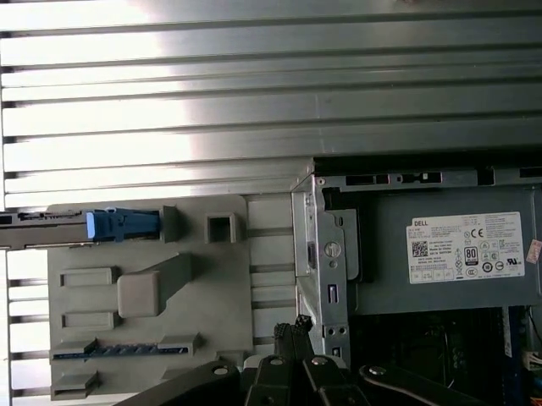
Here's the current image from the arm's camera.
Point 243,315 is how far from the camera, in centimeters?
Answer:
36.2 centimeters
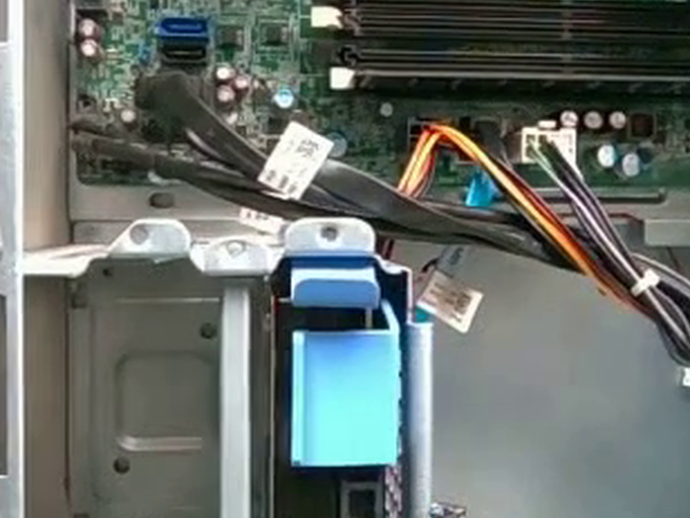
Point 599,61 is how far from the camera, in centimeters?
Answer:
30.7 centimeters
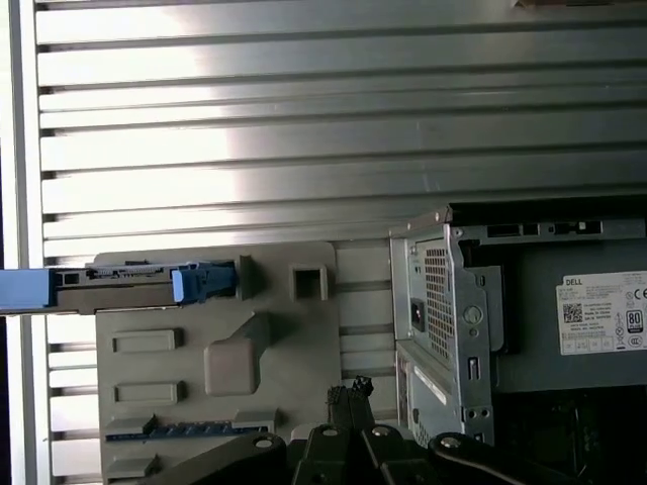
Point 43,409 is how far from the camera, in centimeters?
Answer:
35.6 centimeters
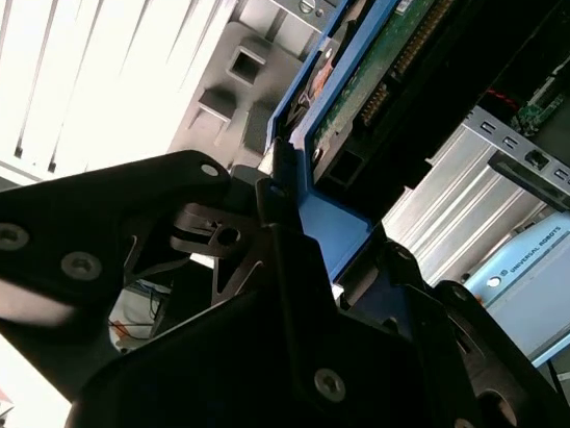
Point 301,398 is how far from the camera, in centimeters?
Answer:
6.4 centimeters
